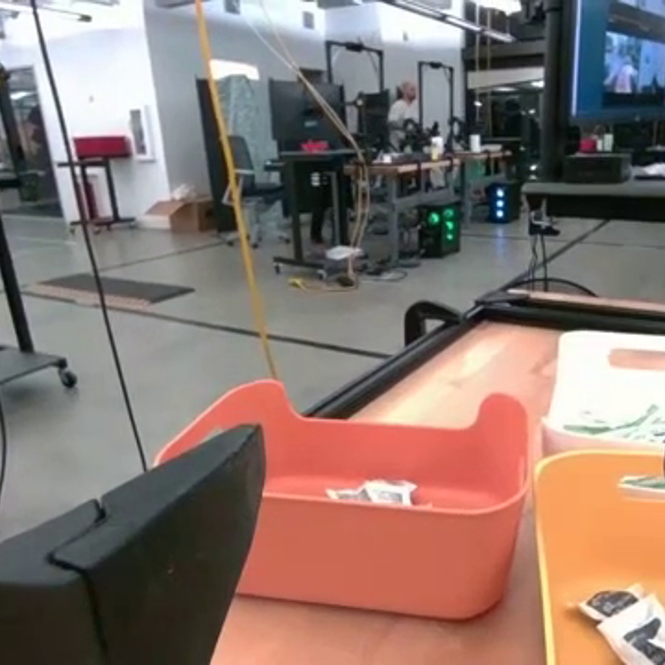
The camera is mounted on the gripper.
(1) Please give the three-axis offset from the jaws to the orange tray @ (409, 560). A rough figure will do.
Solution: 0 inches left, 6 inches down, 6 inches forward.
